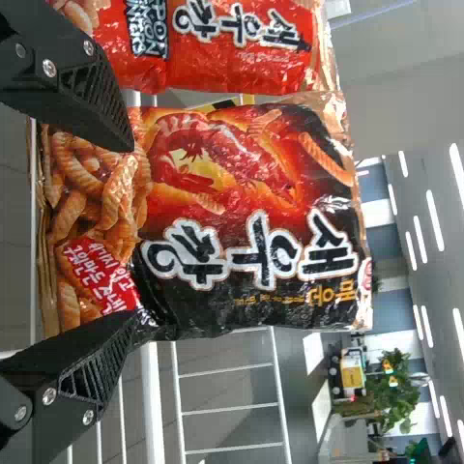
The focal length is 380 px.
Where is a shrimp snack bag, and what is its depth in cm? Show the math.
Pixel: (222, 227)
Edges: (41, 224), (360, 209)
Size in the image = √((360 - 41)² + (224 - 209)²) = 319 px
Physical size ≈ 19.3 cm
Distance from the camera = focal length · physical size / size in the image = 380 · 19.3 / 319 = 23.0 cm
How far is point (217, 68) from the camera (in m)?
0.272
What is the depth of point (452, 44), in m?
1.303
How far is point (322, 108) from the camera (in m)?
0.258
